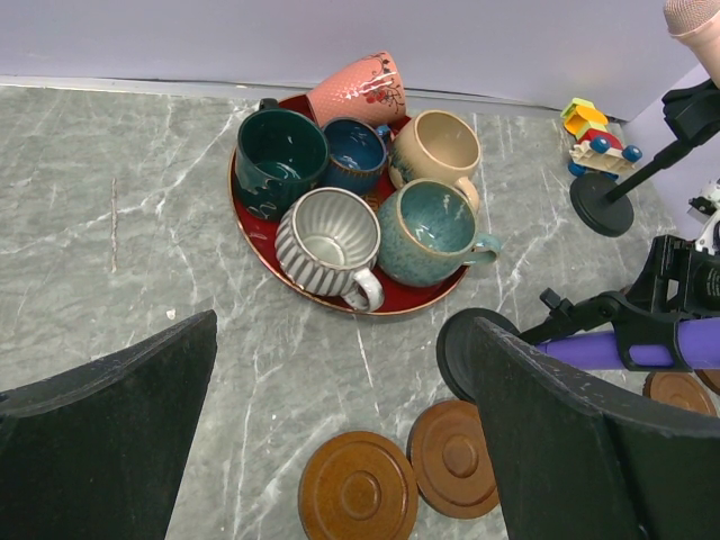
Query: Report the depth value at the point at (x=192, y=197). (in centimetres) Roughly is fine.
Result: 47 cm.
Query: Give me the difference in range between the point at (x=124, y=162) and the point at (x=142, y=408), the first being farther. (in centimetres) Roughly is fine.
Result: 36 cm.
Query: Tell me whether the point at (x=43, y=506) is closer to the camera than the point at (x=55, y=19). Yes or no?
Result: Yes.
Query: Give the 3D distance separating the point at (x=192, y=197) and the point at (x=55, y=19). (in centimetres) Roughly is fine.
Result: 22 cm.
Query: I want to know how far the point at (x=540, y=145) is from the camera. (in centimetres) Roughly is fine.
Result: 70 cm.
